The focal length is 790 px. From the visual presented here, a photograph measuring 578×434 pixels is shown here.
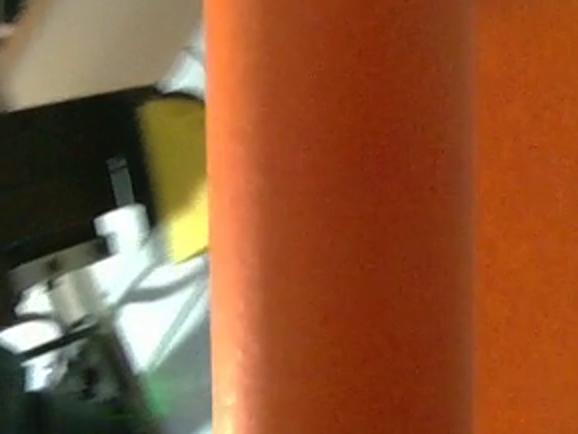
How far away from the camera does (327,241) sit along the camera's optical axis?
1.90 inches

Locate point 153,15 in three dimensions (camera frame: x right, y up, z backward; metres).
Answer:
(-0.127, 0.190, -0.738)

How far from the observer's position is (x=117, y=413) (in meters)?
0.547

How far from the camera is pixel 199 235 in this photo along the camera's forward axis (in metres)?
0.275

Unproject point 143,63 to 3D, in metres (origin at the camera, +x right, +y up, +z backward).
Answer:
(-0.139, 0.148, -0.756)

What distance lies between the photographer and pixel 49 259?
283 millimetres

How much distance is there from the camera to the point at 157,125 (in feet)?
0.886

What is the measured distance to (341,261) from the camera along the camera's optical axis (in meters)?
0.048

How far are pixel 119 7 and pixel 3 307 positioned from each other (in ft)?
1.693

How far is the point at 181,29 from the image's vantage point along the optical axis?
0.718 meters

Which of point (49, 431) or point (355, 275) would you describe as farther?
point (49, 431)

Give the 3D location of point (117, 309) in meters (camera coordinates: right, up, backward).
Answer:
(-0.134, -0.071, -0.627)

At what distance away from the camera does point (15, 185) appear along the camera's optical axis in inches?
10.40

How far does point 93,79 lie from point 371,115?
2.411ft

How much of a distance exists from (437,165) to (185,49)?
66.9cm

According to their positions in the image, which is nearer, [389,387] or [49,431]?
[389,387]

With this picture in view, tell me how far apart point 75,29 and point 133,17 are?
0.176ft

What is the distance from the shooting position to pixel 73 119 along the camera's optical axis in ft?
0.903
